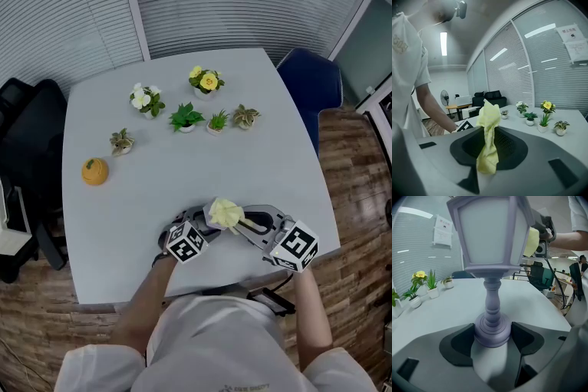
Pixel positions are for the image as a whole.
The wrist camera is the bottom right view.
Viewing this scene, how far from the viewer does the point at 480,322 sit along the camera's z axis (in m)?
0.087

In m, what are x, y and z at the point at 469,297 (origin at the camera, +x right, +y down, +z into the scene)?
(-0.084, 0.013, 0.230)

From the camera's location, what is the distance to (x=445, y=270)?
0.721 m

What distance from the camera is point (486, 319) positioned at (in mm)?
76

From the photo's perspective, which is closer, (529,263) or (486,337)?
(486,337)

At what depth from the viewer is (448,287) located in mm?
319

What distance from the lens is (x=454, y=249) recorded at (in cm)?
77.1

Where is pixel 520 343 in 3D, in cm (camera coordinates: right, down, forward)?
(4.0, 6.8, 5.8)

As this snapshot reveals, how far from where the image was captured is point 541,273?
131.5 centimetres

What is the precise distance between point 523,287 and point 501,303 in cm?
22.3

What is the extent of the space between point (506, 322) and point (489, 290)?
6.3 cm

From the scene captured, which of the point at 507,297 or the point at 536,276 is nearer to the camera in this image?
the point at 507,297

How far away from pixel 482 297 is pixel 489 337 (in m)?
0.164

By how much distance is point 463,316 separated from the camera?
14.1 cm

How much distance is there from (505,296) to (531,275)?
6.229ft

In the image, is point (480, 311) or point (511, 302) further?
point (511, 302)

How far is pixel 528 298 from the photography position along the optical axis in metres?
0.204
